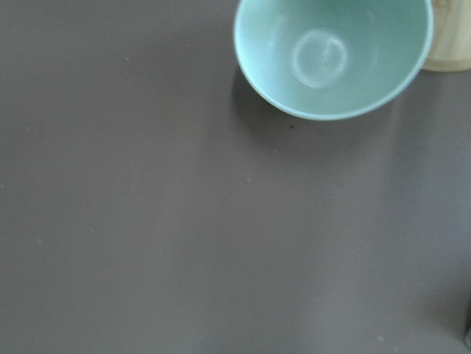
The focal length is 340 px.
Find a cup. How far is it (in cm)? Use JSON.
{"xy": [324, 59], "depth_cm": 28.7}
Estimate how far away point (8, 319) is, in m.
0.323
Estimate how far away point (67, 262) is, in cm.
31.8
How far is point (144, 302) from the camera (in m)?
0.304
